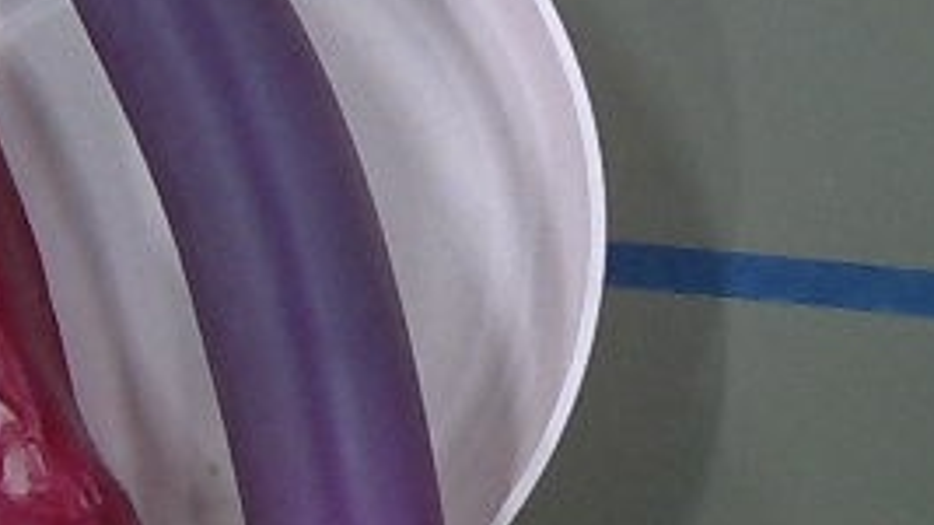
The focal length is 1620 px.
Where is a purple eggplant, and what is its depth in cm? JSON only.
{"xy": [201, 40], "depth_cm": 31.1}
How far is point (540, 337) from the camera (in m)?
0.33
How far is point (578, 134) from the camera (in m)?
0.32
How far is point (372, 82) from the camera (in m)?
0.35
